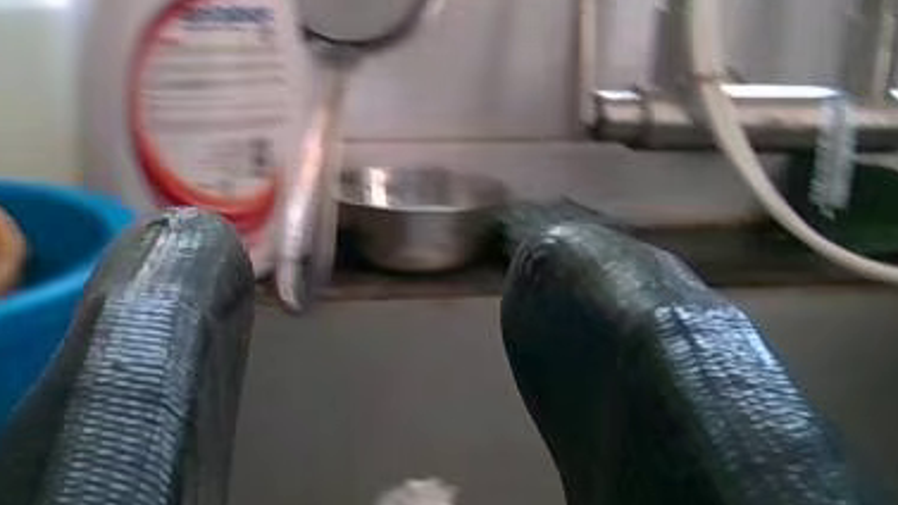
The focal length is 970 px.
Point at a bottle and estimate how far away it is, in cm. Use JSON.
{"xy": [194, 39], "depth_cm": 37.4}
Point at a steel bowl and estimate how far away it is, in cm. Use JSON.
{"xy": [420, 217], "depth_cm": 40.5}
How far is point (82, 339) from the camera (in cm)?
7.0
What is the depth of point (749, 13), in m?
0.474
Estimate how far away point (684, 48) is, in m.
0.408
